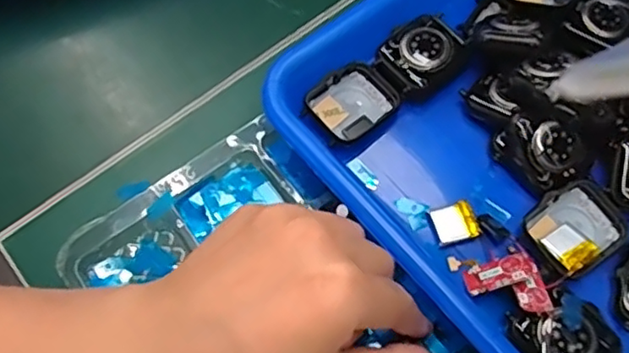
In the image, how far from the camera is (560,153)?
0.282 meters

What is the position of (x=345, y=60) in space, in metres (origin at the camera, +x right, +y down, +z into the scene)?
(0.016, -0.059, 0.306)

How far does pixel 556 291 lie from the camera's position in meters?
0.265

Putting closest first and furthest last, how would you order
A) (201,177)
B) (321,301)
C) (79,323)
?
(321,301) → (79,323) → (201,177)

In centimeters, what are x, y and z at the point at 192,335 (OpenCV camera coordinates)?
(-4.2, 5.5, 20.7)

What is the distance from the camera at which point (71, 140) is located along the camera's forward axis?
12.34 inches

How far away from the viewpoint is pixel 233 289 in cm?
21.3

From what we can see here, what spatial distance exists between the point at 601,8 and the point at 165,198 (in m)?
0.239

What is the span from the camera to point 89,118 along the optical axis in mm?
317

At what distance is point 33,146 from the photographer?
31.5 cm

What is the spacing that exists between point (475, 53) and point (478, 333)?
139 millimetres

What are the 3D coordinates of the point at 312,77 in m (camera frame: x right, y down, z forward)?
(-0.001, -0.049, 0.300)

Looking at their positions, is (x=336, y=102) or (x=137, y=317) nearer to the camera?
(x=137, y=317)

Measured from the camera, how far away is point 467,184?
29.7 centimetres

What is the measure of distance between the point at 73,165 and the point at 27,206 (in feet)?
0.100

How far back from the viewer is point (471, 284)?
10.67 inches

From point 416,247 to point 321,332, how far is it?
0.094 meters

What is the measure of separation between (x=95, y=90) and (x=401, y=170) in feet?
0.553

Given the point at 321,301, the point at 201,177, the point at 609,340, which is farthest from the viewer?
the point at 201,177

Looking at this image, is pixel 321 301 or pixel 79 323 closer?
pixel 321 301

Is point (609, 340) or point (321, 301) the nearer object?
point (321, 301)

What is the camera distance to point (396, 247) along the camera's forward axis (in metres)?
0.285

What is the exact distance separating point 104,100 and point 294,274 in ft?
0.569
